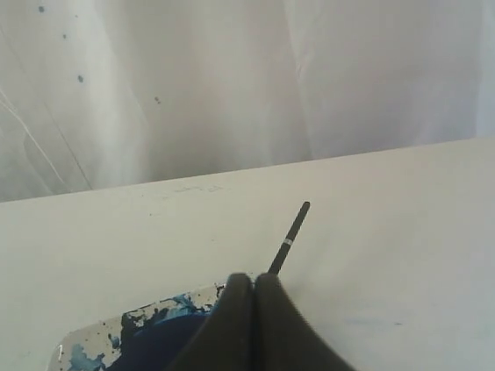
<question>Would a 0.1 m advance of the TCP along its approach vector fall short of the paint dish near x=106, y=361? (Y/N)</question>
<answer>Y</answer>
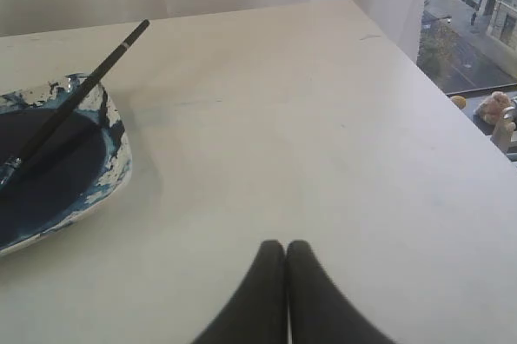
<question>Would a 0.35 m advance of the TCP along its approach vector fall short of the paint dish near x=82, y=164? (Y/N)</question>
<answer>N</answer>
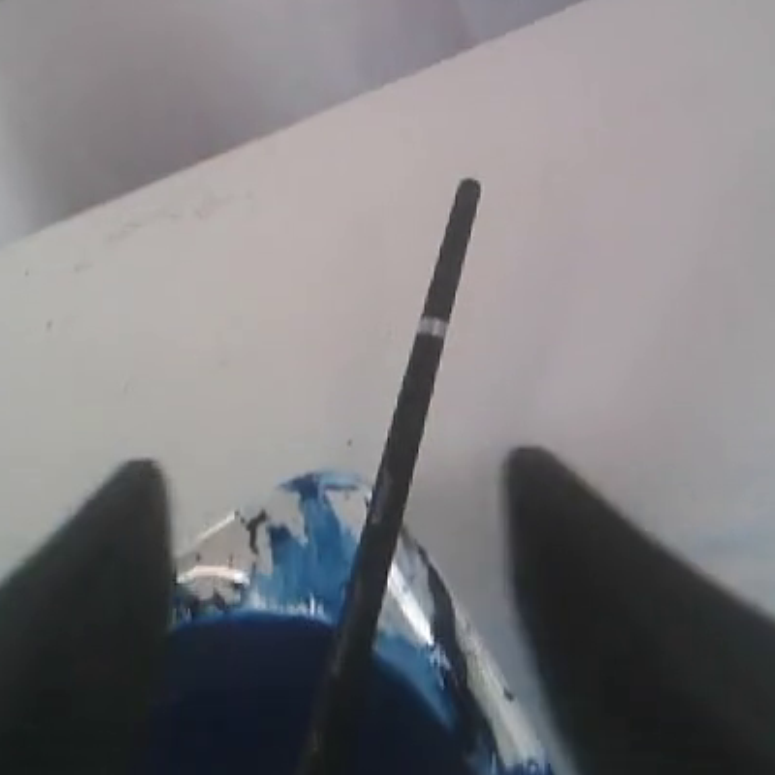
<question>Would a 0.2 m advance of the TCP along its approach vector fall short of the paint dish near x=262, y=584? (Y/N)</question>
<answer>N</answer>
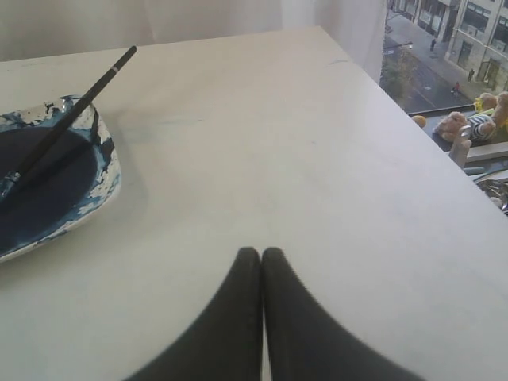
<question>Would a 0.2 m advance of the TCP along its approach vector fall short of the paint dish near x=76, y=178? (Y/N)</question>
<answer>Y</answer>
